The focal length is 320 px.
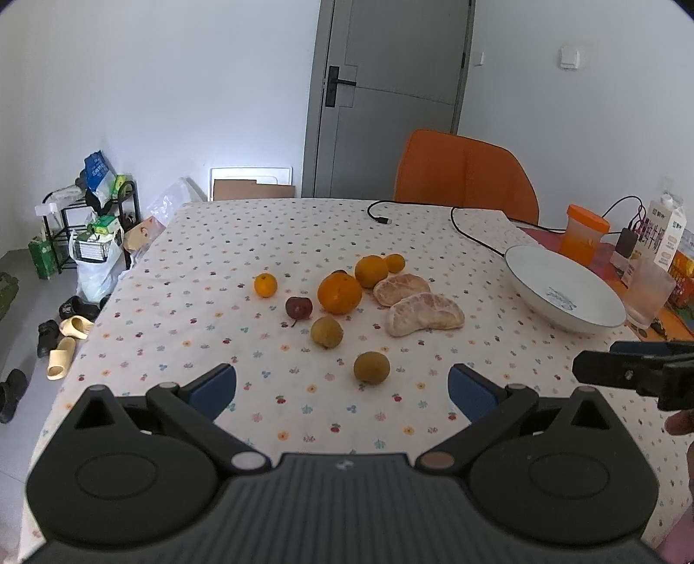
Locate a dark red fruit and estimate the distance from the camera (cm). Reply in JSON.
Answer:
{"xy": [299, 307], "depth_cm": 30.1}

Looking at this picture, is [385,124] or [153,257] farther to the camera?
[385,124]

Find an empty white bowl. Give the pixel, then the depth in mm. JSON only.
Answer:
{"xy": [564, 299], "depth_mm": 396}

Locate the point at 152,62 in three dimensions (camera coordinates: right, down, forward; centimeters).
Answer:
(-102.9, -121.3, 117.1)

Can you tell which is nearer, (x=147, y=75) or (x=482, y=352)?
(x=482, y=352)

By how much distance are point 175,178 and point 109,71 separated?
0.822 metres

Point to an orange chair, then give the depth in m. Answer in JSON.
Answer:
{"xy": [464, 174], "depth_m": 0.864}

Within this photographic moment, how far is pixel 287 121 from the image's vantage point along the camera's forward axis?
155.3cm

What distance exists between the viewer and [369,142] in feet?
5.505

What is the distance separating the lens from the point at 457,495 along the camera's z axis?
0.048 m

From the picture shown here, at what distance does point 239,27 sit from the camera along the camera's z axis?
3.918 feet

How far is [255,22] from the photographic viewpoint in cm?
119.6

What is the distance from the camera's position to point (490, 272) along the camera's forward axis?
0.442 metres

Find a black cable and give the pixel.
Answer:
[479, 239]

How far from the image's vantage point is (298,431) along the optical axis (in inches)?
8.22

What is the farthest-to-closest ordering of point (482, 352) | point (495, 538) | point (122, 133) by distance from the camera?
point (122, 133)
point (482, 352)
point (495, 538)

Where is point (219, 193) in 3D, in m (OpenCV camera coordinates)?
(-0.691, -0.526, 1.621)

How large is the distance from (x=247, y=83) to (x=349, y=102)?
56.2 cm

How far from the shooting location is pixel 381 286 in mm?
344

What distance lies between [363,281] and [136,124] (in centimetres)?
178.1

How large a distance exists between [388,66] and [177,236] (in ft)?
5.248

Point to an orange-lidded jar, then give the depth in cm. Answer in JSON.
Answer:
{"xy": [583, 234], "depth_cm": 50.7}
